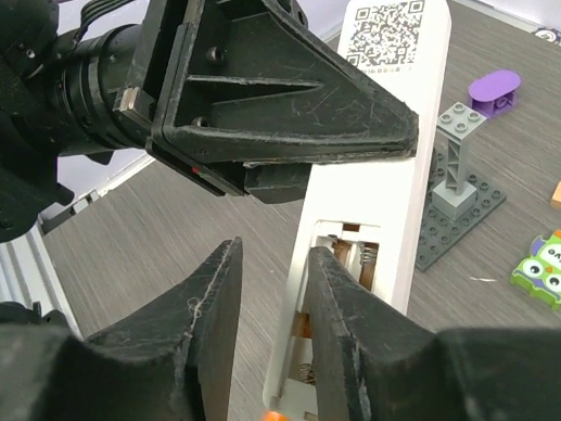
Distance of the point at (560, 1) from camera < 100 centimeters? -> Yes.
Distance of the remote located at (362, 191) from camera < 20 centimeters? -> Yes.
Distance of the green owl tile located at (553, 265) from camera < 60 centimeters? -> Yes.
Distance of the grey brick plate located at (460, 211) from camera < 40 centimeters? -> No.
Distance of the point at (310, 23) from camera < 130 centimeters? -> Yes.
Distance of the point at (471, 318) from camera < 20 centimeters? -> No.
